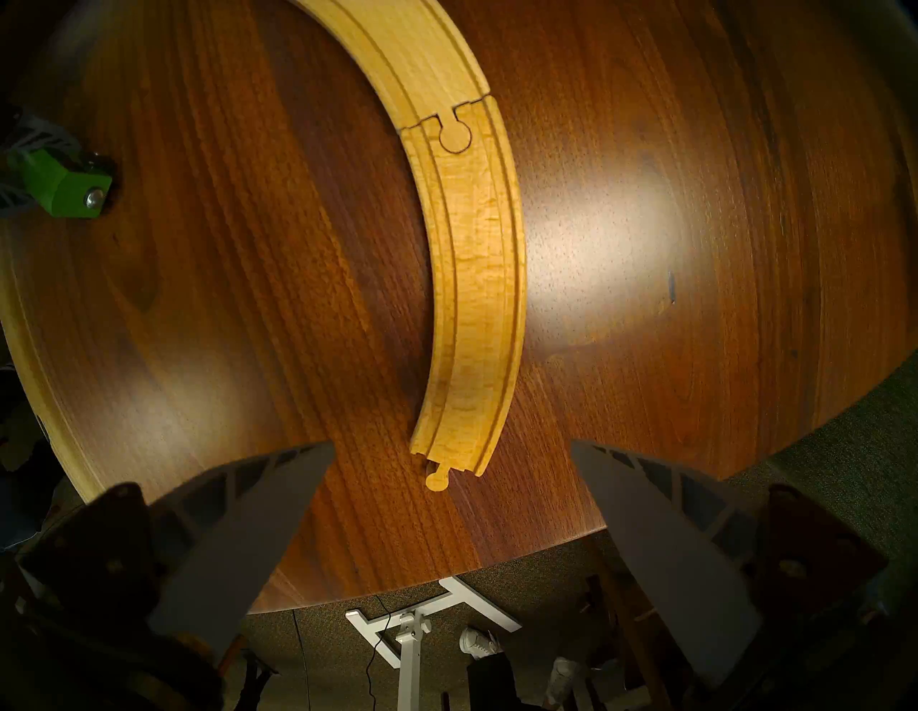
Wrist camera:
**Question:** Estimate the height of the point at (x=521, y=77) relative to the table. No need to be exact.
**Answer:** 0 cm

